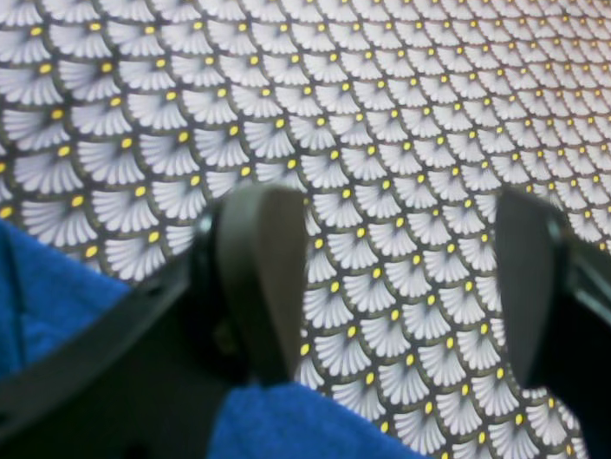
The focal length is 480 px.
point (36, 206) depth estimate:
10.2 in
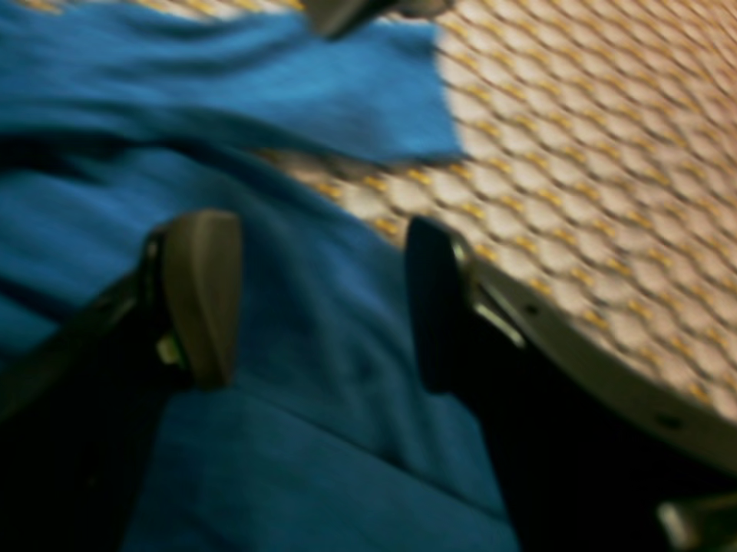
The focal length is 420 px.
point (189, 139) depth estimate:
8.1 in
